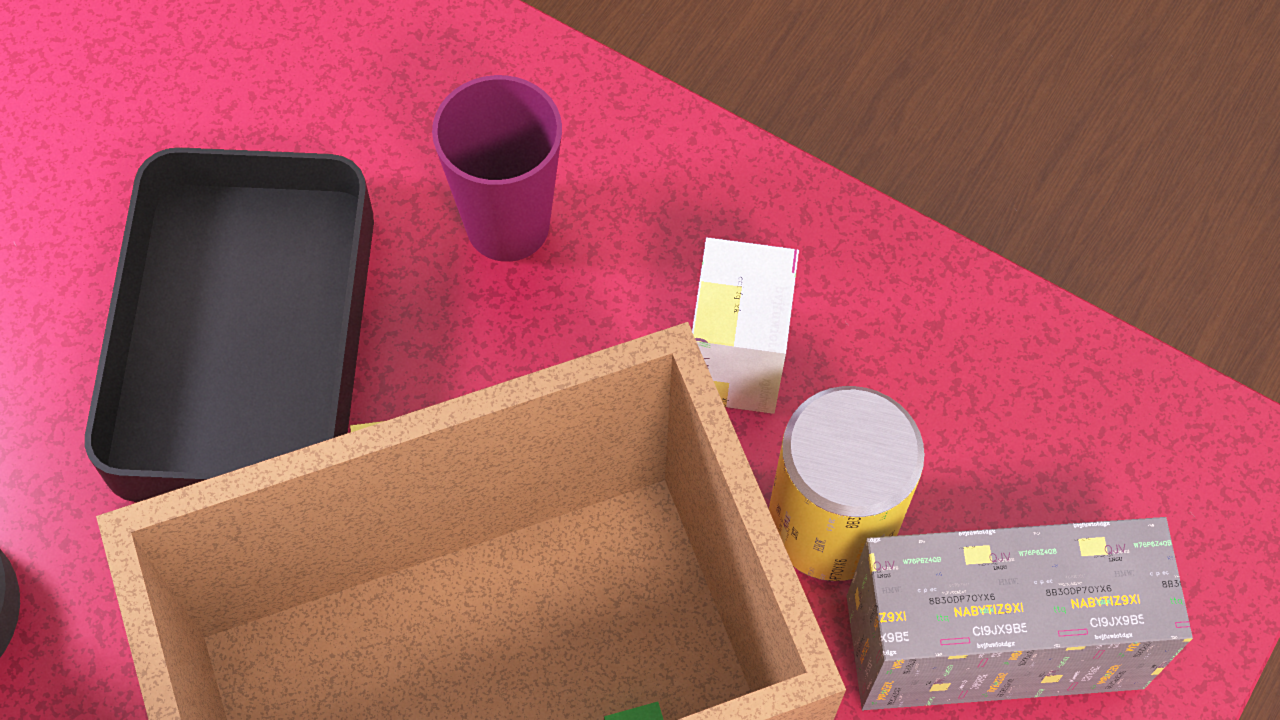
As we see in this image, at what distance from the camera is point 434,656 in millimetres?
999

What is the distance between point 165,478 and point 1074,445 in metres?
0.522

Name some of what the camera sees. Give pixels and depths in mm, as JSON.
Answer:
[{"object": "tray", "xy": [229, 316], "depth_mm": 1090}, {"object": "box", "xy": [745, 320], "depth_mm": 1002}]

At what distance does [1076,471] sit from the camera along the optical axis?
105.4cm

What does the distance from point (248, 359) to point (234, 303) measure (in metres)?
0.039

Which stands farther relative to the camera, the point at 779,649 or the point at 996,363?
the point at 996,363

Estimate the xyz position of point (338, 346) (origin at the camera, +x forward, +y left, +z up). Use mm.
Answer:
(1082, 180, 8)

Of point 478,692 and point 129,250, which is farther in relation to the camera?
point 129,250

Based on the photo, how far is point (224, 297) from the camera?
1095mm

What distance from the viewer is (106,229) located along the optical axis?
111.8 centimetres

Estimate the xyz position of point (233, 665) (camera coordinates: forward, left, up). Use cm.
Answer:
(99.6, 22.4, -16.8)

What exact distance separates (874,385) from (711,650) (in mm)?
192

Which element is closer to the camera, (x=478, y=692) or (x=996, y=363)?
(x=478, y=692)

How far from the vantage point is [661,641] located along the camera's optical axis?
1004mm

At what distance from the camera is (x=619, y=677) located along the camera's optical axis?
99.5 centimetres

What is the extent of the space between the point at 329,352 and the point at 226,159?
13.6 centimetres

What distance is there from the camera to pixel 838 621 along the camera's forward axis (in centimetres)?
101.3

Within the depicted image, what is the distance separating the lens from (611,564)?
1023 mm
